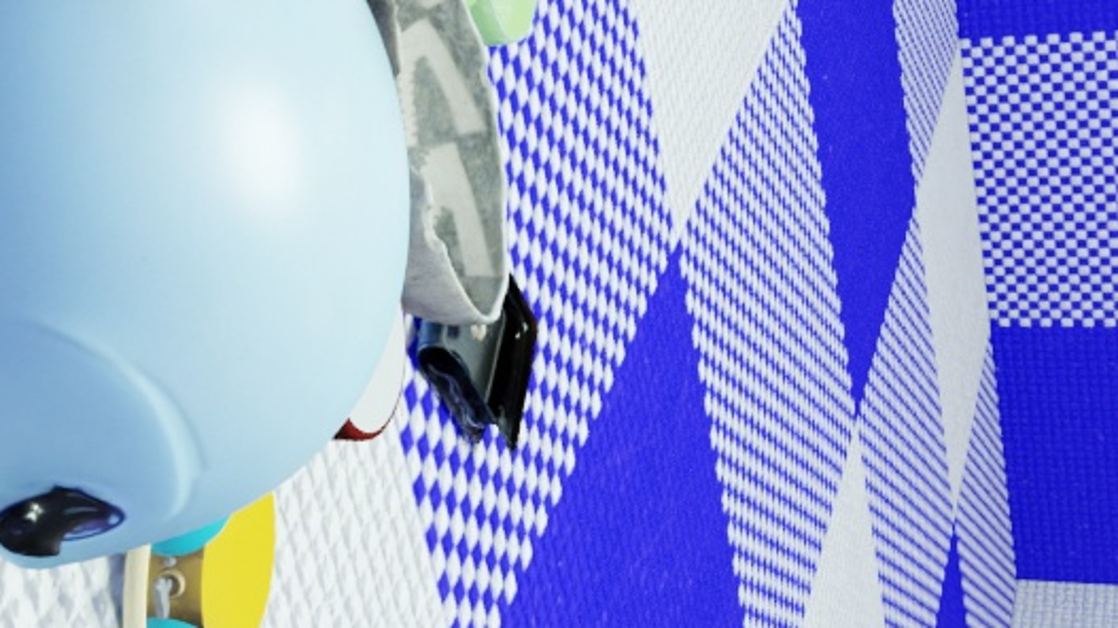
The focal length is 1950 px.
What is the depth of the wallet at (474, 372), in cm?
105.1
